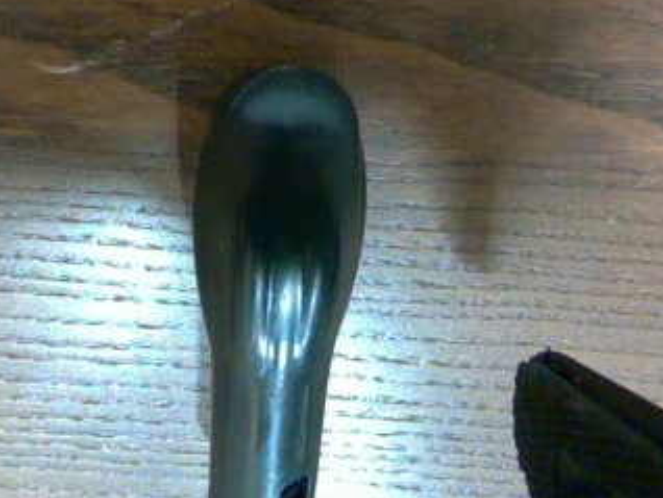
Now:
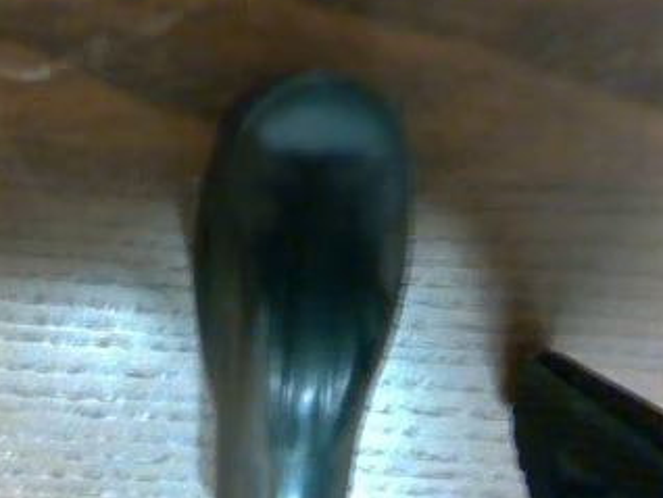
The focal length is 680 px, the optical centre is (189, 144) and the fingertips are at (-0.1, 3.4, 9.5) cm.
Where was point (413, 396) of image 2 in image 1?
[380, 346]
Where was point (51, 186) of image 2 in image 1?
[77, 162]
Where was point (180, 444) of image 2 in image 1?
[183, 389]
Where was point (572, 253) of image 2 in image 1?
[505, 219]
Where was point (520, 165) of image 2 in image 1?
[457, 144]
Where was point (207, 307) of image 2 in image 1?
[205, 266]
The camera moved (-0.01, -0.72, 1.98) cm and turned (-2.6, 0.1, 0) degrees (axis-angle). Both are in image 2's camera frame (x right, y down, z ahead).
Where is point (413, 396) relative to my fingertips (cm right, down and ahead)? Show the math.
Same point in image 1: (380, 346)
Lens distortion: small
Without the rotation = (380, 346) rotated by (2.6, -0.1, 0) degrees = (376, 313)
Shift in y = 313 − 396 = -83 px
Pixels from centre = 313 − 144 = 169 px
Depth = (focal length × move down − pixels from centre × move ahead) / shift = (680 × (-0.72) − 169 × 1.98) / (-83) = (-489.6 − 334.62) / (-83) = -824.22 / (-83) = 9.9 cm
Right of the camera = (x − centre x) × depth / focal length = (413 − 189) × 9.9 / 680 = 3.3 cm
Down from the camera = (y − centre y) × depth / focal length = (396 − 144) × 9.9 / 680 = 3.7 cm
From the fingertips = (right, down, depth) − fingertips = (3.3, 3.7, 9.9) − (-0.1, 3.4, 9.5) = (3.4, 0.3, 0.4) cm
Between the fingers? maybe
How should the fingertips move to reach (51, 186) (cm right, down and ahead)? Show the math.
Same point in image 1: (77, 162)
Lens distortion: small
Without the rotation = (77, 162) rotated by (2.6, -0.1, 0) degrees = (76, 131)
Shift in y = 131 − 186 = -55 px
Pixels from centre = 131 − 144 = -13 px
Depth = (focal length × move down − pixels from centre × move ahead) / shift = (680 × (-0.72) − (-13) × 1.98) / (-55) = (-489.6 − (-25.74)) / (-55) = -463.86 / (-55) = 8.4 cm
Right of the camera = (x − centre x) × depth / focal length = (51 − 189) × 8.4 / 680 = -1.7 cm
Down from the camera = (y − centre y) × depth / focal length = (186 − 144) × 8.4 / 680 = 0.5 cm
From the fingertips = (right, down, depth) − fingertips = (-1.7, 0.5, 8.4) − (-0.1, 3.4, 9.5) = (-1.6, -2.9, -1.1) cm
Between the fingers? no
